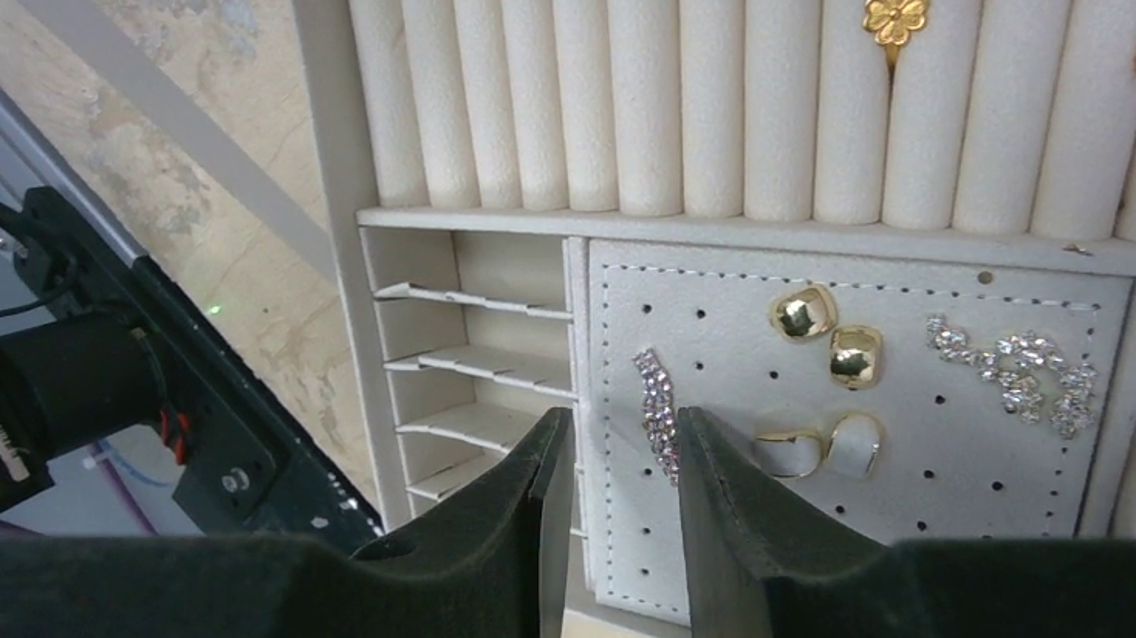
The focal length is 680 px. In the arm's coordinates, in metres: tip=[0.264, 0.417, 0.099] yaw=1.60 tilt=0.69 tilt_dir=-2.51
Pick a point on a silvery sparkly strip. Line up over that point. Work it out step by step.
Silvery sparkly strip: at (658, 386)
Where the gripper would land: (637, 406)
Offset right in the picture: about 0.005 m
Offset up in the picture: about 0.006 m
Picture right, in the arm's axes = (cos(yaw), sin(yaw)) = (cos(1.60), sin(1.60)) = (-0.029, 1.000)
Picture up, in the arm's axes = (-sin(yaw), cos(yaw)) = (-1.000, -0.029)
Move = offset right * picture right + offset up * picture up = 0.005 * (-0.029, 1.000) + 0.006 * (-1.000, -0.029) = (-0.006, 0.005) m
Goal = tip + move = (0.264, 0.417) + (-0.006, 0.005) = (0.258, 0.422) m
Distance to move = sqrt((-0.006)^2 + 0.005^2) = 0.008 m
Lined up already (within 0.02 m)? 0.008 < 0.02, so yes
